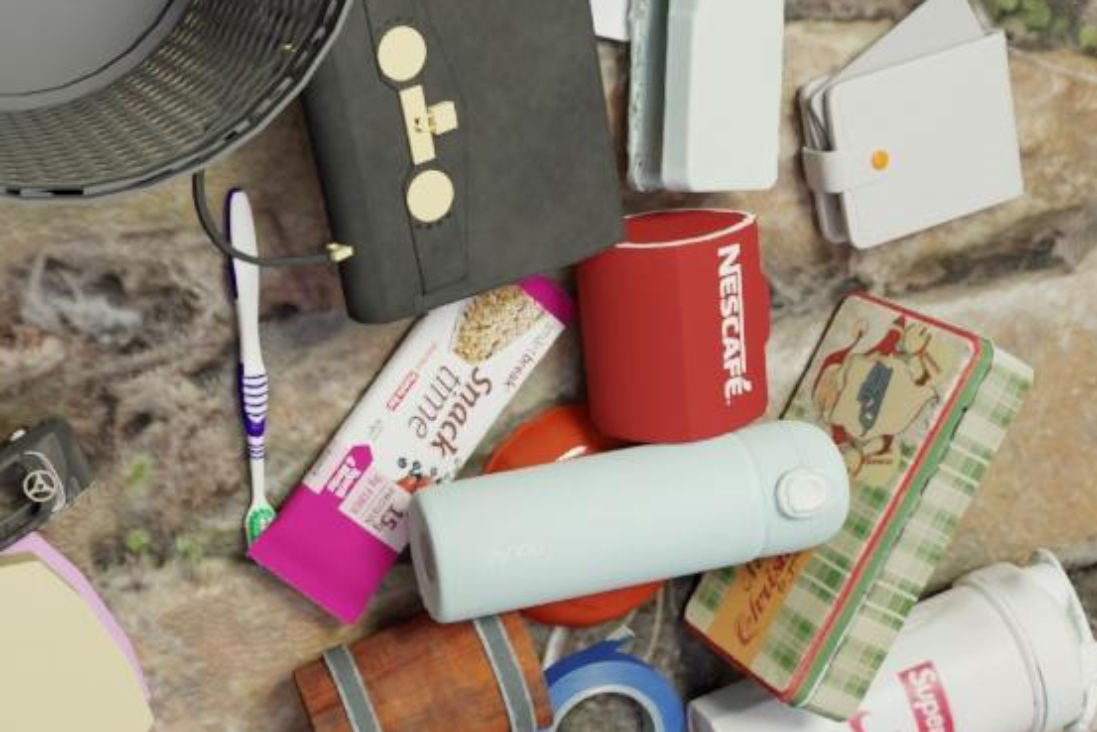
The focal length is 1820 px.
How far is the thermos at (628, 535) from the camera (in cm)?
87.2
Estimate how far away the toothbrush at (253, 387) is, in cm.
86.9
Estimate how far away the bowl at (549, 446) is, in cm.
93.0
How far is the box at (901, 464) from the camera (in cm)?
92.6
